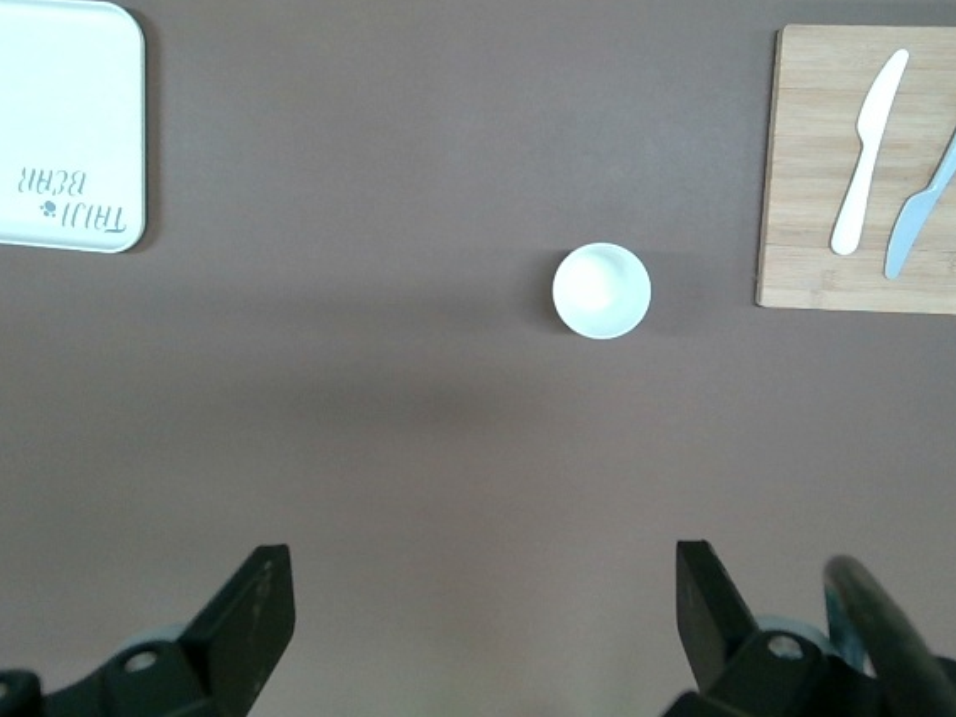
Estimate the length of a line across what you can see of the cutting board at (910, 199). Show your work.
True size ≈ 24.1 cm
Opposite edges: (908, 312), (915, 27)
Apparent size = sqrt((915 - 908)^2 + (312 - 27)^2) = 285 px
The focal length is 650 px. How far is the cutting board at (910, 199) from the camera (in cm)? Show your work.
Depth = focal length * true size / apparent size = 650 * 24.1 / 285 = 55.0 cm
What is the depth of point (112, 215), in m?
0.60
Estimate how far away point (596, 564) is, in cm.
63.5
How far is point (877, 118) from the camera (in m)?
0.55
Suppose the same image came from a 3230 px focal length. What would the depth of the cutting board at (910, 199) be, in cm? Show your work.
Depth = focal length * true size / apparent size = 3230 * 24.1 / 285 = 273.1 cm
